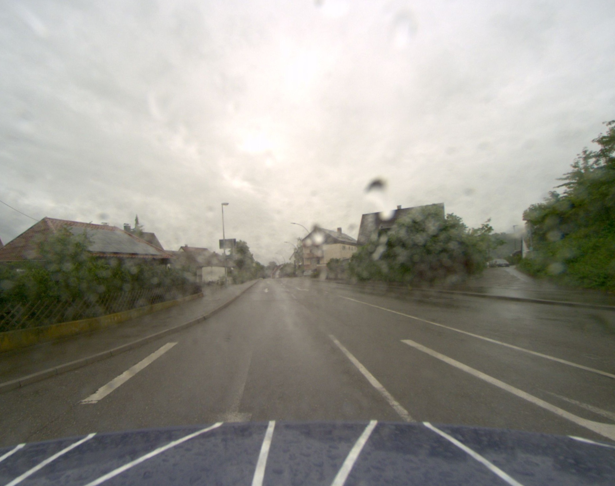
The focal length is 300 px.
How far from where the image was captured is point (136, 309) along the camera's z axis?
9.20m

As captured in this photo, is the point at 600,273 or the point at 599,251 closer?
the point at 600,273

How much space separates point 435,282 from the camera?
21960 millimetres

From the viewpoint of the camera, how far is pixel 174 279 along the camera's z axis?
42.3 feet

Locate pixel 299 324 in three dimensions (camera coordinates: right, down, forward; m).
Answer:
(-0.26, 2.41, 8.67)

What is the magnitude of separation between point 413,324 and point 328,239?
61535 millimetres

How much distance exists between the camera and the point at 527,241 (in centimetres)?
3305

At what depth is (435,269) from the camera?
2205 cm

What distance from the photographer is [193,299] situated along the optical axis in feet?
47.6

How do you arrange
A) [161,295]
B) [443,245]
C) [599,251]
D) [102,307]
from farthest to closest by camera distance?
[443,245]
[599,251]
[161,295]
[102,307]

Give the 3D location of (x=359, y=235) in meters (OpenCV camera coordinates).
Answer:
(6.65, -0.82, 41.42)

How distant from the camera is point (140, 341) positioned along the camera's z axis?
6.53 meters

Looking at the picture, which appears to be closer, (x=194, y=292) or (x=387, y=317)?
(x=387, y=317)

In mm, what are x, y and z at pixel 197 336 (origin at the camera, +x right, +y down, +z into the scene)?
(-2903, 2448, 7414)

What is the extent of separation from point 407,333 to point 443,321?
219 cm

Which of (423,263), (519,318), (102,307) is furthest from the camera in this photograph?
(423,263)

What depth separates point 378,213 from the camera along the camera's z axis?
4365cm

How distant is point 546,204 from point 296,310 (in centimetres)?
2421

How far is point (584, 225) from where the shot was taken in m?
22.3

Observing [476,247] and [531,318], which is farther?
[476,247]

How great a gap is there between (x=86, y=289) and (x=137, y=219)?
40.1 metres

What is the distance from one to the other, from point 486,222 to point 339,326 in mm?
40807

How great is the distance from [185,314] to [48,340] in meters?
4.66
